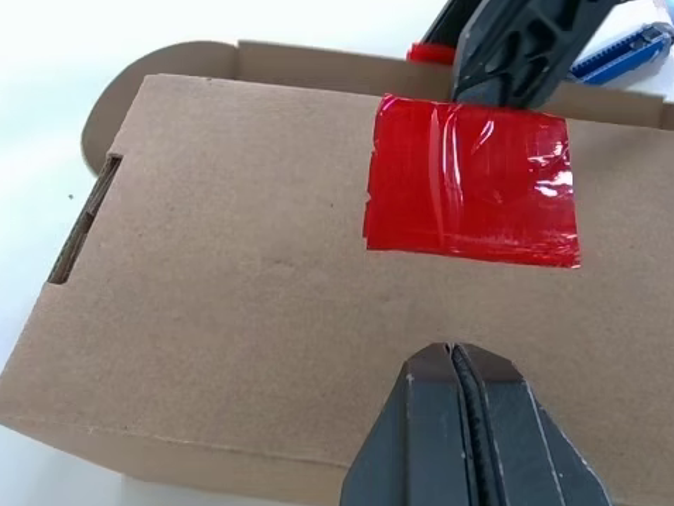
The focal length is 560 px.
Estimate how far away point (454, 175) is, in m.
0.13
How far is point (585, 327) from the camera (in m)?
0.11
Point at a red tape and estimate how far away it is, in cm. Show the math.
Position in the image: (468, 182)
Edge pixels: (370, 171), (572, 191)
Size in pixels = √((572 − 370)² + (191 − 171)²) = 203 px
Physical size ≈ 4.6 cm
Distance = focal length × physical size / size in pixels = 560 × 4.6 / 203 = 12.7 cm
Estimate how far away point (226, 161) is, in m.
0.13
